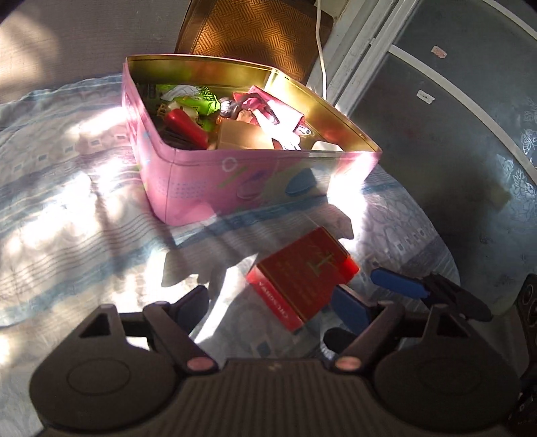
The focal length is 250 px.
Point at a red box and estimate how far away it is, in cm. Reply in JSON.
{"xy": [295, 281], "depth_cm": 18.0}
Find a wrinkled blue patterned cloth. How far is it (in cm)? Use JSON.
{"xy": [83, 240], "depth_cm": 14.7}
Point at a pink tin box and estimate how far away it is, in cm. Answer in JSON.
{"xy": [189, 185], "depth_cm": 16.9}
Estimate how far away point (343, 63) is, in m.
0.540
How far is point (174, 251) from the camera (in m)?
0.178
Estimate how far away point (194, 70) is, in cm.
35.8
